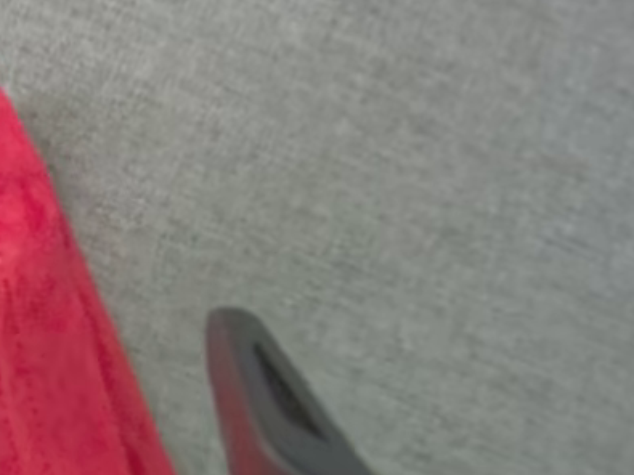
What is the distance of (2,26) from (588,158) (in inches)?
4.16

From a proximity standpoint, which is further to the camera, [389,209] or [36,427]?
[389,209]

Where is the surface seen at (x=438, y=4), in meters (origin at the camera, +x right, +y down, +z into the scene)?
(0.020, -0.041, 0.157)

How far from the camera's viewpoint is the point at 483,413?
14.9cm

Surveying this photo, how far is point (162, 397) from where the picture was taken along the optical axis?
132 millimetres

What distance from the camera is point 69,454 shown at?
0.417 ft

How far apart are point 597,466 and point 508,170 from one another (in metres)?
0.053

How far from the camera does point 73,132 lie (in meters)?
0.132

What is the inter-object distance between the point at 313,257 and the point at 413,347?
2.3cm

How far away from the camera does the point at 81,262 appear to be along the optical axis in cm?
12.9

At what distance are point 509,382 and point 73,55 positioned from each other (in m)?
0.094

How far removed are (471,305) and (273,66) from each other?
2.11 inches

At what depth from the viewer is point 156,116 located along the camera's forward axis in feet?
0.451

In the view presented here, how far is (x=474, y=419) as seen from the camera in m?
0.149

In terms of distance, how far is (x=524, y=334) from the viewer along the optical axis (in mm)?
153

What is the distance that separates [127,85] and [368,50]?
43mm

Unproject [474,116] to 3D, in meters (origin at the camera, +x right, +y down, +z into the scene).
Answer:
(0.026, -0.021, 0.156)

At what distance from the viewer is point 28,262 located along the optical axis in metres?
0.127

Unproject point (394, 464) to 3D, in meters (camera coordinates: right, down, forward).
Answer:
(0.013, 0.039, 0.143)
